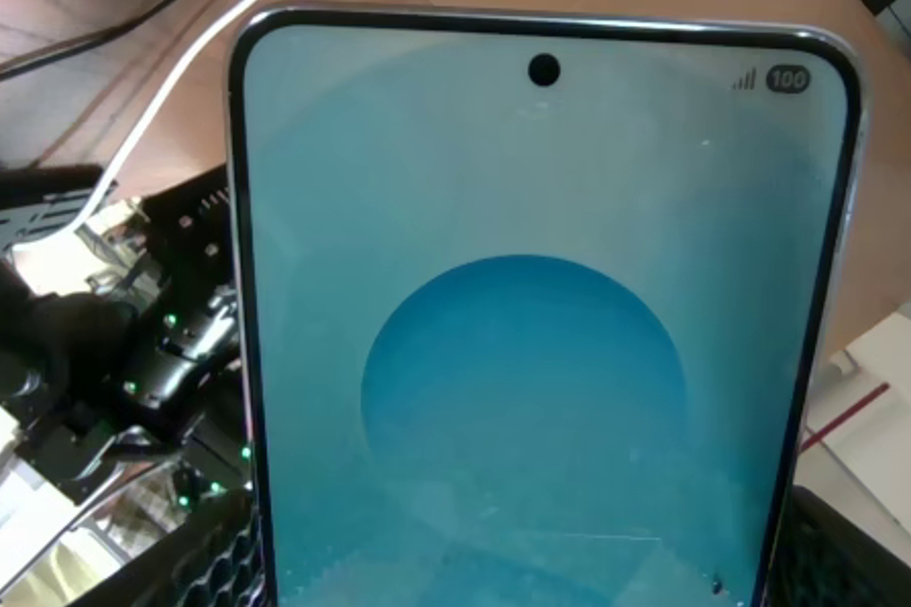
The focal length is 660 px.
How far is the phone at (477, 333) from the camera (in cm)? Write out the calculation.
True size: about 7.3 cm
Edge pixels: (243, 333), (818, 333)
Size in the image = 818 - 243 = 575 px
Distance from the camera = focal length * true size / size in the image = 660 * 7.3 / 575 = 8.4 cm
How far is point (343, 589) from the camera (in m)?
0.094
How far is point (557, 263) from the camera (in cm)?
8.3
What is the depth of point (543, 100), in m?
0.078
